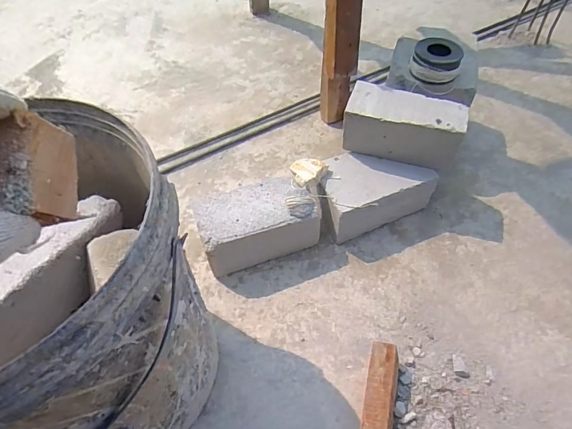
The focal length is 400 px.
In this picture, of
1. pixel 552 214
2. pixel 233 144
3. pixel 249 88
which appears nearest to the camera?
pixel 552 214

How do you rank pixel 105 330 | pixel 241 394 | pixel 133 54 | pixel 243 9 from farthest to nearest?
pixel 243 9
pixel 133 54
pixel 241 394
pixel 105 330

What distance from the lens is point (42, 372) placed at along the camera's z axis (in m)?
0.263

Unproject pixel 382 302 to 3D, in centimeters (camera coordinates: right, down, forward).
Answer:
(16.4, 14.8, 66.6)

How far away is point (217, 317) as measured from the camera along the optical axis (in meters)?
0.665

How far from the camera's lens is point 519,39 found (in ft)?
3.747

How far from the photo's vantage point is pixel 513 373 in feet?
1.922

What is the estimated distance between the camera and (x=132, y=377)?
0.370 meters

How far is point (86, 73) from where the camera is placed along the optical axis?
1.093 meters

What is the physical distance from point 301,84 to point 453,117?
1.629 feet

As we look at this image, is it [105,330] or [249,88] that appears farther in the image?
[249,88]

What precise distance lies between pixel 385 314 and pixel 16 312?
50.1 cm

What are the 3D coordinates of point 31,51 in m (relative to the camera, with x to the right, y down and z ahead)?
(-0.721, -0.464, 1.172)

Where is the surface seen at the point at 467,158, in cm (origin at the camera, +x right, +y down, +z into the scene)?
(39.2, -12.2, 84.3)

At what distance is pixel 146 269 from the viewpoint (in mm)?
309

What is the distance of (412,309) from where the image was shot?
65.7 cm

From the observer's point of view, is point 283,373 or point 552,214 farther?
point 552,214

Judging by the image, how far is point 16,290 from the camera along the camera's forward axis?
14.11 inches

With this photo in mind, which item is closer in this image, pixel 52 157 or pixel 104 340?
pixel 52 157

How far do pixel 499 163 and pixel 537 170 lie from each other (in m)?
0.080

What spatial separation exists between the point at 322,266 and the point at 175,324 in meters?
0.346

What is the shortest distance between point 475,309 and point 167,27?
1.158 m

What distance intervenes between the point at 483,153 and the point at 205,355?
0.708 m
